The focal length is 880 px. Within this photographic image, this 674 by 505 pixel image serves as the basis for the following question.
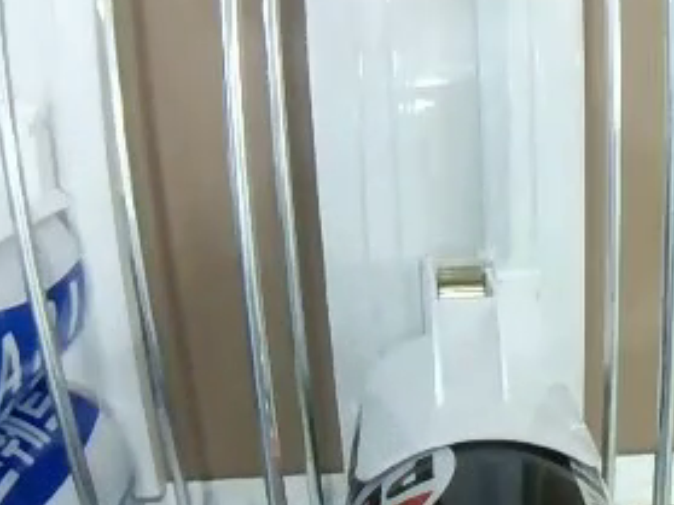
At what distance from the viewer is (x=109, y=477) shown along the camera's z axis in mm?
217

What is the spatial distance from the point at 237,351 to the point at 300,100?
67 mm

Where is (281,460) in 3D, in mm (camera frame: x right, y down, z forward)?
(-16, 56, 233)

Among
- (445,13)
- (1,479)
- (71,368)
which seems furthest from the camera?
(71,368)

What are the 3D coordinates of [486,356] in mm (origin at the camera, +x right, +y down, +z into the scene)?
(32, 22, 186)

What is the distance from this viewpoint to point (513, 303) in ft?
0.70

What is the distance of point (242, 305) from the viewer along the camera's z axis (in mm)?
225

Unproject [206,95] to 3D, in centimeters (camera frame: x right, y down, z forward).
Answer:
(-3.2, -3.9, 21.3)

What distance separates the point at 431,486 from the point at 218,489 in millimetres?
109

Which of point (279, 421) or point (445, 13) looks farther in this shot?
point (279, 421)

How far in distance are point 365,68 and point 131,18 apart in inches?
2.35

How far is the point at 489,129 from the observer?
0.676 feet

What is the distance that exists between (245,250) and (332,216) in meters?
0.02

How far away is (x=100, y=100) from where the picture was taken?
0.21 metres

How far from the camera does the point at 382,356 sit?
8.50 inches

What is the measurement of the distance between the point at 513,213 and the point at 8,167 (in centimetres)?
12.0

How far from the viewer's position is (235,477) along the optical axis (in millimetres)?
236

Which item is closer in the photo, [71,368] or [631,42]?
[631,42]

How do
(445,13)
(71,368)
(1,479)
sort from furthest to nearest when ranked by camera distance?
1. (71,368)
2. (445,13)
3. (1,479)

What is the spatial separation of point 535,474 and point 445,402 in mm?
33

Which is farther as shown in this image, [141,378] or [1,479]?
[141,378]

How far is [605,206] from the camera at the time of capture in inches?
8.38

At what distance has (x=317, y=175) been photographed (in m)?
0.21
